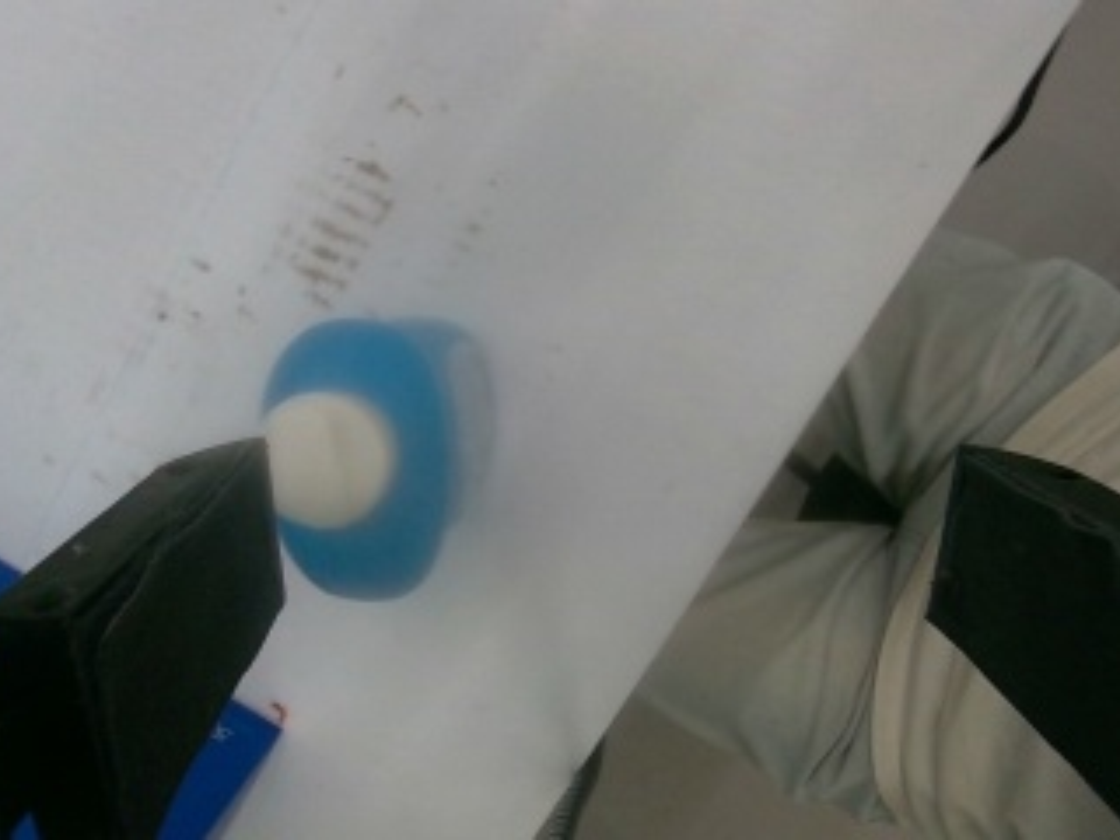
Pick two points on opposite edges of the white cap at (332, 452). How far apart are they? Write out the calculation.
True size ≈ 3.2 cm
Edge pixels: (332, 393), (332, 526)
Size in pixels = 526 - 393 = 133 px
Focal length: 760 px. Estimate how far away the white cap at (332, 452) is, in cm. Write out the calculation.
Distance from the camera = focal length × true size / size in pixels = 760 × 3.2 / 133 = 18.3 cm
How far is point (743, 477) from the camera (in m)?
0.367
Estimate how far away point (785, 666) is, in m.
0.497
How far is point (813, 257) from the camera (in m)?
0.356
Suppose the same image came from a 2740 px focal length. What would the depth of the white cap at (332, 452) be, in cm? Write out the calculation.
Distance from the camera = focal length × true size / size in pixels = 2740 × 3.2 / 133 = 65.9 cm
